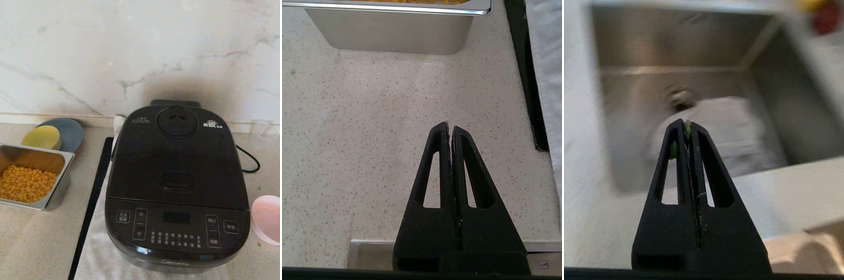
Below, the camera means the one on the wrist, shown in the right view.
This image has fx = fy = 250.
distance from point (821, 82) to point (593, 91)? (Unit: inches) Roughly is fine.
20

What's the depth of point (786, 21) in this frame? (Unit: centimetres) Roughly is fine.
67

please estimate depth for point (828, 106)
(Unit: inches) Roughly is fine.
24

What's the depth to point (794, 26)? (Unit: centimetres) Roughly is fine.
67

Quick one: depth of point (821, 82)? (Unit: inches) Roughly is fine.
24

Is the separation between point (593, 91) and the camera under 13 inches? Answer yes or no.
no

